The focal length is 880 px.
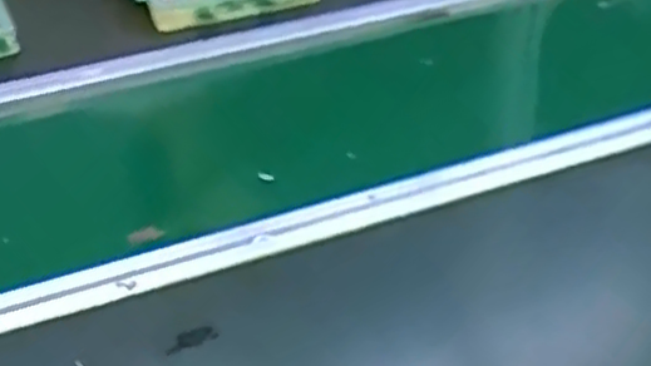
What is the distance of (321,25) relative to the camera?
1.049 m

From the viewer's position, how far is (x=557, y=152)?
0.794 m

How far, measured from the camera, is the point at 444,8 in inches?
41.93

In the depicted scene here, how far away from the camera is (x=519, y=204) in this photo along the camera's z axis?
102.8cm

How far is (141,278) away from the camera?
2.186 feet

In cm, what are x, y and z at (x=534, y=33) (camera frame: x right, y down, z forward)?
(26.9, -19.2, 115.6)

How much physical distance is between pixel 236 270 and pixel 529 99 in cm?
65.7

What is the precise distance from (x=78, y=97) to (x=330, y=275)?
1.244ft

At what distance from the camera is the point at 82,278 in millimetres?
662

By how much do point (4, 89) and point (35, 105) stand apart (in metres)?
0.039

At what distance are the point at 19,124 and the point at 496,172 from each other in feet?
1.728

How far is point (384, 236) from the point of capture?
2.496 feet

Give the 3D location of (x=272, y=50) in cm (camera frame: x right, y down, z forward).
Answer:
(-6.2, -15.5, 105.0)

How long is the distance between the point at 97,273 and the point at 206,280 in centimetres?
8.3

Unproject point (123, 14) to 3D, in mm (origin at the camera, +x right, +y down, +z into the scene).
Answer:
(-255, -212, 1122)

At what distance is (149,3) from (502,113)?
1.632ft

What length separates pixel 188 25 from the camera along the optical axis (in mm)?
1033

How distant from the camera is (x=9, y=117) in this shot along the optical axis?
3.125ft
